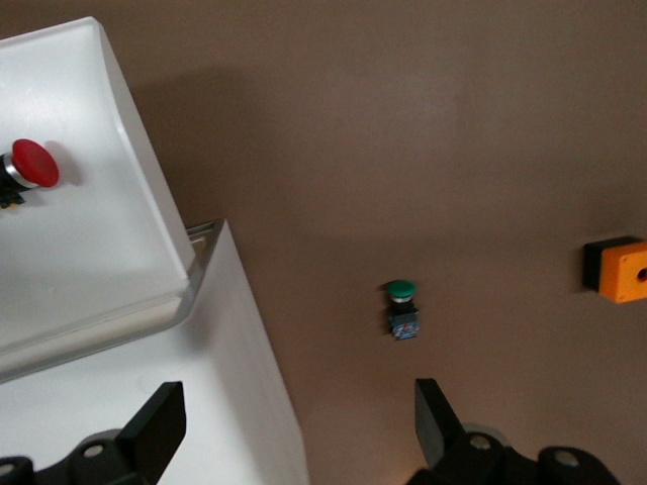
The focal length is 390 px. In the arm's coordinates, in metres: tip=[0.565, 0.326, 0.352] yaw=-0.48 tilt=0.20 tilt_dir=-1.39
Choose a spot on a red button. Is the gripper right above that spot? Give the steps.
Red button: at (34, 164)
Where the gripper would land: (280, 217)
Error right in the image ≈ -0.182 m
Error up in the image ≈ 0.083 m
Image right, in the arm's axes = (cos(yaw), sin(yaw)) = (cos(-0.48), sin(-0.48)) = (0.887, -0.462)
Image up, in the arm's axes = (-sin(yaw), cos(yaw)) = (0.462, 0.887)
Move = error right × image right + error up × image up = -0.182 × (0.887, -0.462) + 0.083 × (0.462, 0.887) = (-0.123, 0.158) m
New position = tip + move = (0.565, 0.326) + (-0.123, 0.158) = (0.442, 0.484) m
Distance to move = √((-0.123)² + 0.158²) = 0.200 m
Lined up (within 0.02 m)? 0.200 ≥ 0.02, so no
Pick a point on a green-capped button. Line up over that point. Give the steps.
Green-capped button: at (400, 288)
Where the gripper would land: (280, 217)
Error right in the image ≈ 0.158 m
Error up in the image ≈ -0.100 m
Image right, in the arm's axes = (cos(yaw), sin(yaw)) = (cos(-0.48), sin(-0.48)) = (0.887, -0.462)
Image up, in the arm's axes = (-sin(yaw), cos(yaw)) = (0.462, 0.887)
Move = error right × image right + error up × image up = 0.158 × (0.887, -0.462) + (-0.100) × (0.462, 0.887) = (0.094, -0.162) m
New position = tip + move = (0.565, 0.326) + (0.094, -0.162) = (0.659, 0.164) m
Distance to move = √(0.094² + (-0.162)²) = 0.187 m
Already lined up (within 0.02 m)? 0.187 ≥ 0.02, so no
